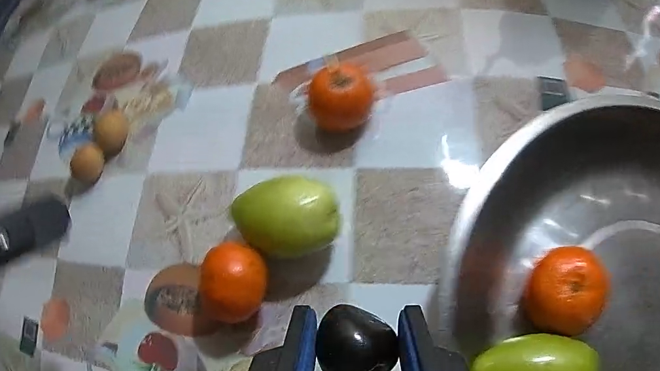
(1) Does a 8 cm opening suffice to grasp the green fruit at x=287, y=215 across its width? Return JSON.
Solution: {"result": true}
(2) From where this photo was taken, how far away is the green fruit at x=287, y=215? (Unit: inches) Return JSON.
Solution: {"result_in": 6.8}
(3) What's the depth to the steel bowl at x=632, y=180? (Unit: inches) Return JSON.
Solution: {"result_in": 7.5}
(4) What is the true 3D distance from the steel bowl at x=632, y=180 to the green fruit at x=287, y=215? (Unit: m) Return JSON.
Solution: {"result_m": 0.191}
